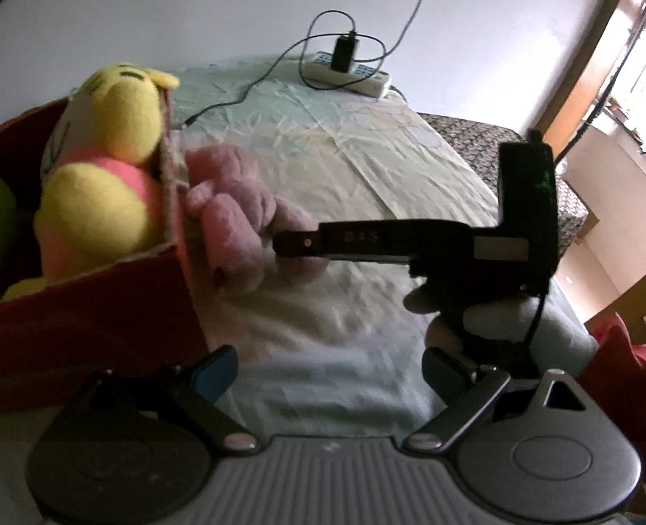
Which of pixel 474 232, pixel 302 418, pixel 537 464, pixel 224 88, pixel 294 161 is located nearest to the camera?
pixel 537 464

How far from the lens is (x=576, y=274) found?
5.219ft

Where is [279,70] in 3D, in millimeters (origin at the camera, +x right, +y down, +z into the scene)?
(-88, -378, 532)

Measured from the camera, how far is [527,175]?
13.1 centimetres

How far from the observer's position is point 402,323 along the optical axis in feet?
0.828

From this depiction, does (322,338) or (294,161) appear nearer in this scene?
(322,338)

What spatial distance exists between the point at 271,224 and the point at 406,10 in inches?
26.80

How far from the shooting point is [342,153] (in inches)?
15.17

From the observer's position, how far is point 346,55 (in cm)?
47.2

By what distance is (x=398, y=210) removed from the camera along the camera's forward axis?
1.110ft

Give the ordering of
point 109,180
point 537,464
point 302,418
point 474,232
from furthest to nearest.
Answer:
point 302,418 > point 474,232 > point 109,180 > point 537,464

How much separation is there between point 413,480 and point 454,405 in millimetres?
31

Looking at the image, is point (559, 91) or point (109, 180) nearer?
point (109, 180)

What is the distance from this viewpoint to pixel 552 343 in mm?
140

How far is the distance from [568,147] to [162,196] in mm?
1759

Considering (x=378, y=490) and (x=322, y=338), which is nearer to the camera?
(x=378, y=490)

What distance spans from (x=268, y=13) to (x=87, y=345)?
0.647m

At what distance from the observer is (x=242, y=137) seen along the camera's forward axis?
1.211 feet

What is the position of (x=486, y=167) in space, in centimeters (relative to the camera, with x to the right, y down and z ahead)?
(43.3, -25.8, 73.4)

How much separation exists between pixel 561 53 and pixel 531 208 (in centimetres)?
125.2

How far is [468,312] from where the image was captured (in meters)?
0.157

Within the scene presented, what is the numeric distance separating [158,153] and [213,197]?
0.287 feet

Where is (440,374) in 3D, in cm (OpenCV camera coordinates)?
(4.6, 4.4, 11.3)
